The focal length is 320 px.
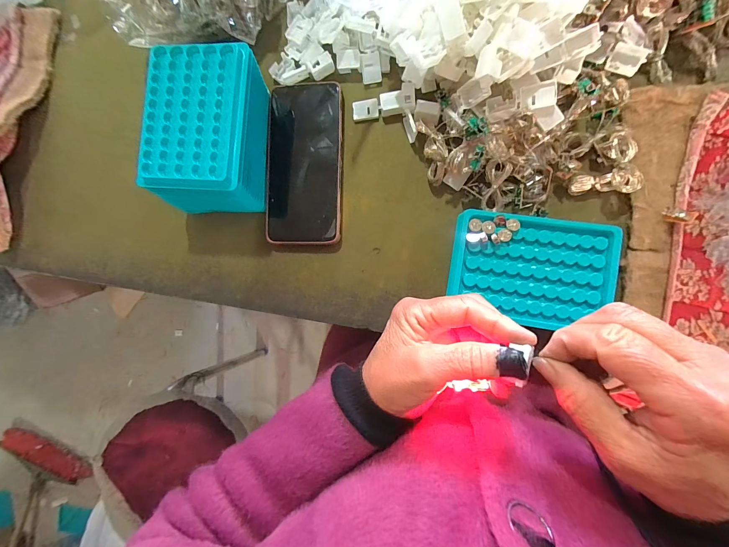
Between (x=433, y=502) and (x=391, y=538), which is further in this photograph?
(x=433, y=502)

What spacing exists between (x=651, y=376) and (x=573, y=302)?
0.129 m

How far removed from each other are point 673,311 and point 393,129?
0.306m

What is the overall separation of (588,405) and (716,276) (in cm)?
21.4

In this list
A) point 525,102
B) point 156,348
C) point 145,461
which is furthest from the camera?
point 156,348

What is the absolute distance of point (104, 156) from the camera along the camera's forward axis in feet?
1.331

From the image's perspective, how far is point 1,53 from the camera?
0.385 metres

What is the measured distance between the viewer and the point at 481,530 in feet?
0.590

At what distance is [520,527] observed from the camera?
0.181 meters

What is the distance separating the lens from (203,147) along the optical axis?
27.5 cm

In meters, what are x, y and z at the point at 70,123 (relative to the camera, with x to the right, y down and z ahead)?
(-0.361, -0.185, 0.391)

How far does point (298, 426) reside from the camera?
24.4 centimetres

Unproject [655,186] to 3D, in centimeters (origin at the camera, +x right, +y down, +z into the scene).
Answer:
(26.0, -7.8, 28.4)

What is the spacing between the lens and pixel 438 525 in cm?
18.5

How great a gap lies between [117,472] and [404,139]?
762 mm

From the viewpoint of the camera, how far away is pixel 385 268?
325 mm

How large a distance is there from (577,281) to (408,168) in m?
0.188

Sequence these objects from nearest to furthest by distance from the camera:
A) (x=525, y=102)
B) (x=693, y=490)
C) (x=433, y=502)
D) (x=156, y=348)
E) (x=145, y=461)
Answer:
1. (x=693, y=490)
2. (x=433, y=502)
3. (x=525, y=102)
4. (x=145, y=461)
5. (x=156, y=348)

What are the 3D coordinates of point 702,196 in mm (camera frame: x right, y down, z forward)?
(298, -68, 280)

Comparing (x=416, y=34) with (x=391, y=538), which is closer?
(x=391, y=538)

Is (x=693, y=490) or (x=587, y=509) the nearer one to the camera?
(x=693, y=490)

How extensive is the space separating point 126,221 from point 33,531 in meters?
1.513

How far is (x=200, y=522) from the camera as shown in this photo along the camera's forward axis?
23.5cm
